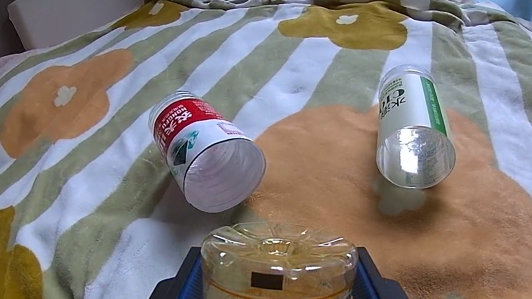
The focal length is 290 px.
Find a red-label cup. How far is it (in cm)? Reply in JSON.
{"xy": [206, 157], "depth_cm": 18.5}
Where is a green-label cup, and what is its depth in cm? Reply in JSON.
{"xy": [414, 138], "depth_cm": 18.9}
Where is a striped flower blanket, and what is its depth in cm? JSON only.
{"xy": [323, 59], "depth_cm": 38.2}
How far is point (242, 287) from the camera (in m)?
0.085
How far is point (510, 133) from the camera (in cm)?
23.1
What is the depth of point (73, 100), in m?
0.401
